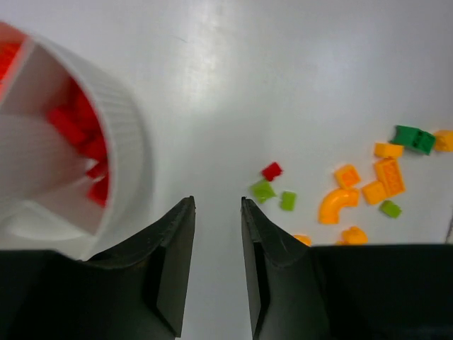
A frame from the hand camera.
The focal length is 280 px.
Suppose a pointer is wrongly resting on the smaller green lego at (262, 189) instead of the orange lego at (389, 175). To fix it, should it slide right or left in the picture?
right
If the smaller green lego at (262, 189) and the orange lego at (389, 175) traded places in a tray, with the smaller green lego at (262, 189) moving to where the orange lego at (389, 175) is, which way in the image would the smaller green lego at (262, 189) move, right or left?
right
